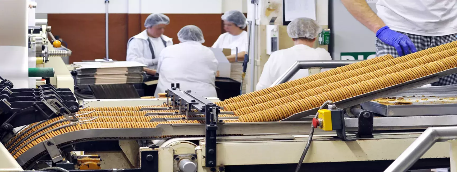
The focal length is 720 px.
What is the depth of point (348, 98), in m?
2.57
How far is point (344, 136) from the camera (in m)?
2.47
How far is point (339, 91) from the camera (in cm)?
258.8
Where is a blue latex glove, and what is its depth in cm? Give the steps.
Pixel: (396, 41)
Opposite edges: (378, 30), (415, 52)
Size in the image = √((415 − 378)² + (52 − 30)²) = 43 px
Physical size ≈ 19.0 cm
Distance from the camera = focal length × physical size / size in the image = 720 × 19.0 / 43 = 318.1 cm
